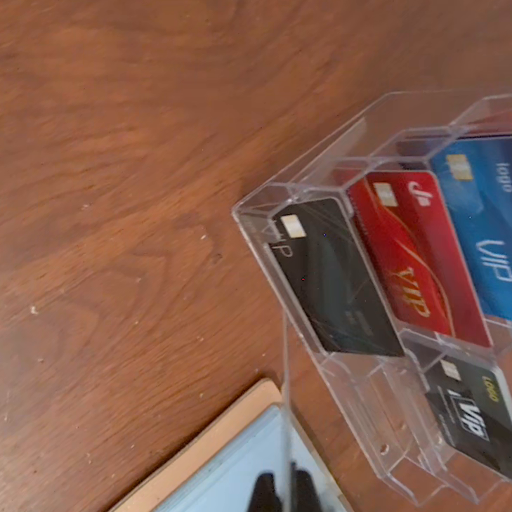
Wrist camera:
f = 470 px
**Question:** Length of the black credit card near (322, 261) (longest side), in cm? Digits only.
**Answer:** 8.3

